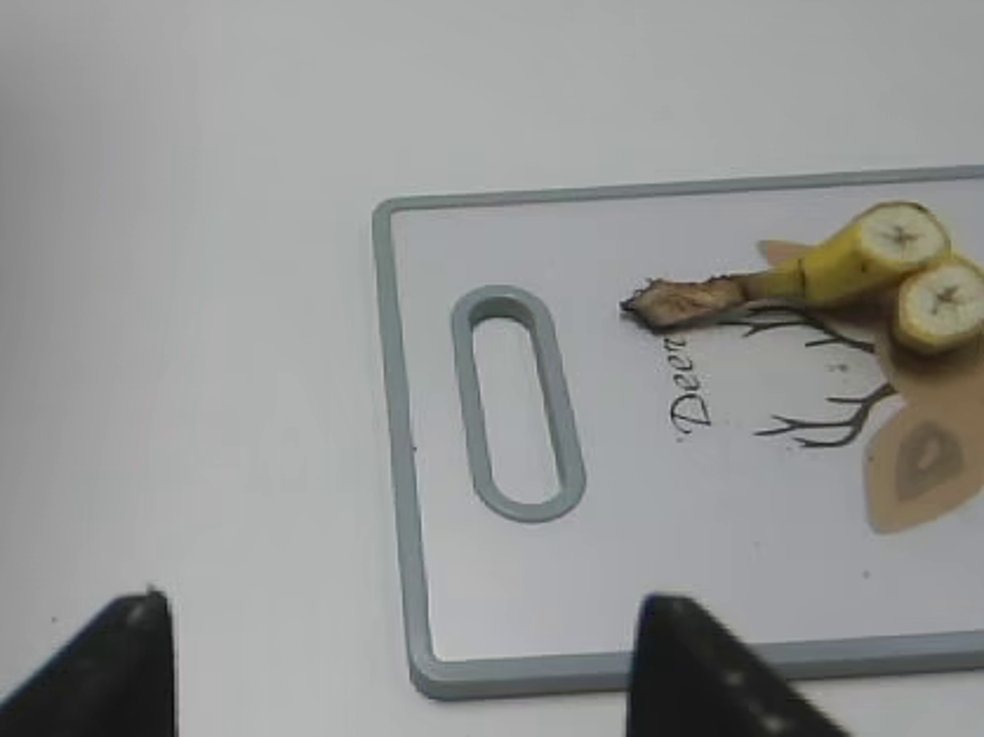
The separation between the fingertips and the board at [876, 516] measures 32 cm.
Along the gripper's pointing direction, the banana at [945, 304] lies ahead of the fingertips by 31 cm.
The off-center distance of the banana at [945, 304] from the gripper centerline is 20 cm to the right.
